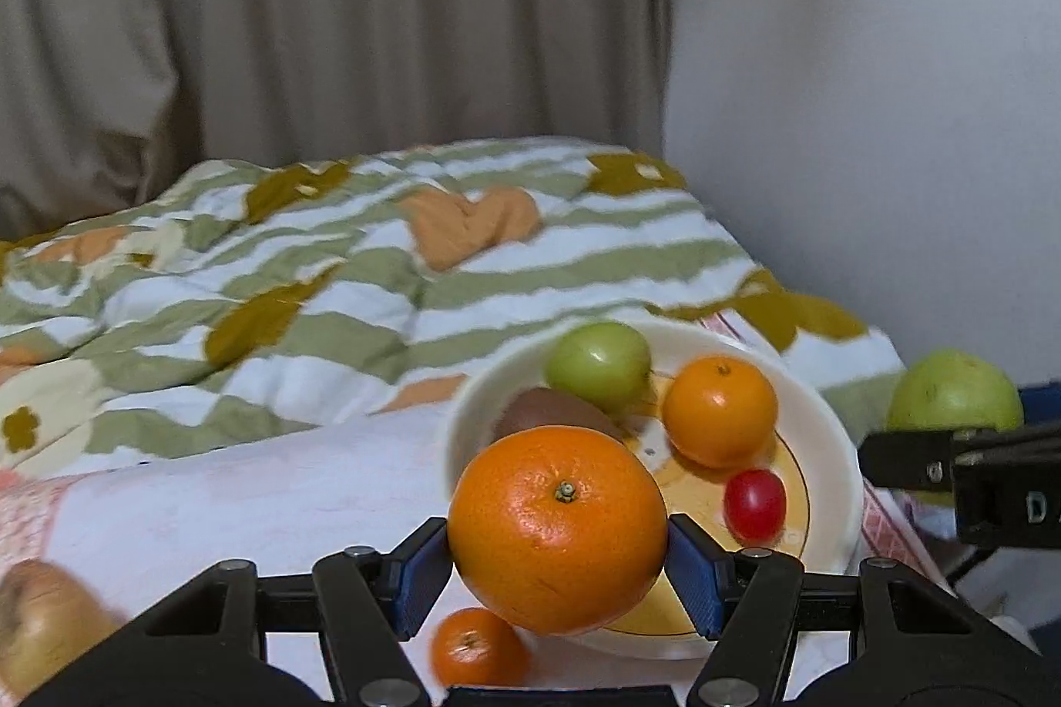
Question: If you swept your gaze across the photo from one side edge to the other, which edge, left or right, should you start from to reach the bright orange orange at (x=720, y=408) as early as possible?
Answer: right

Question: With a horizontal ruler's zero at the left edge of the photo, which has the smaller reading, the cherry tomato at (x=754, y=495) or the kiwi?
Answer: the kiwi

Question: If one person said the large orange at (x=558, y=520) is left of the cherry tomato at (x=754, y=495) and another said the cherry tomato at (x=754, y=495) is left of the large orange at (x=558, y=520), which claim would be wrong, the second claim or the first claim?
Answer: the second claim

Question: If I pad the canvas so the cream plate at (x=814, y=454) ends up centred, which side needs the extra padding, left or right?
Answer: right

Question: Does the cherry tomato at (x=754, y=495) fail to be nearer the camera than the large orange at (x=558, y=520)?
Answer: yes

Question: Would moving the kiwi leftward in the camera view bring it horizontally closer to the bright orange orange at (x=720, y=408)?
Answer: no

